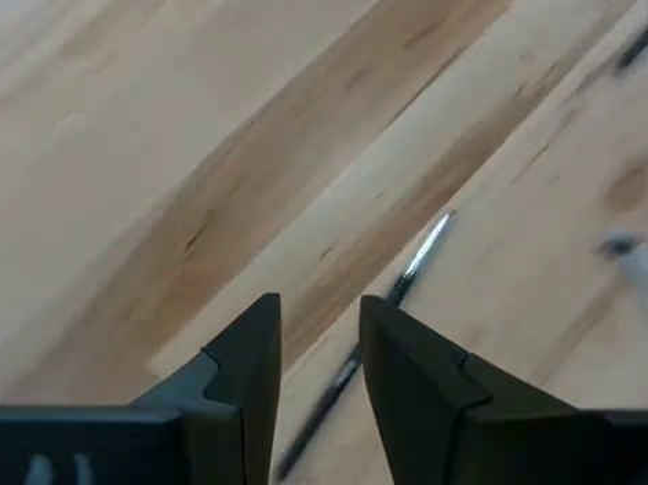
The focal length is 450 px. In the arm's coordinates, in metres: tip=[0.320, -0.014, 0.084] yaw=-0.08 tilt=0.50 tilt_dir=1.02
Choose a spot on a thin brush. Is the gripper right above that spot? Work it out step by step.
Thin brush: at (400, 287)
Going straight down, the gripper lands at: (266, 303)
Error right in the image ≈ 0.060 m
Error up in the image ≈ 0.007 m
Image right, in the arm's axes = (cos(yaw), sin(yaw)) = (cos(-0.08), sin(-0.08)) = (0.997, -0.080)
Image up, in the arm's axes = (-sin(yaw), cos(yaw)) = (0.080, 0.997)
Move = error right × image right + error up × image up = 0.060 × (0.997, -0.080) + 0.007 × (0.080, 0.997) = (0.060, 0.002) m
Target = tip + move = (0.320, -0.014) + (0.060, 0.002) = (0.380, -0.012) m
Length of the move = √(0.060² + 0.002²) = 0.060 m
Lined up (within 0.02 m)? 0.060 ≥ 0.02, so no
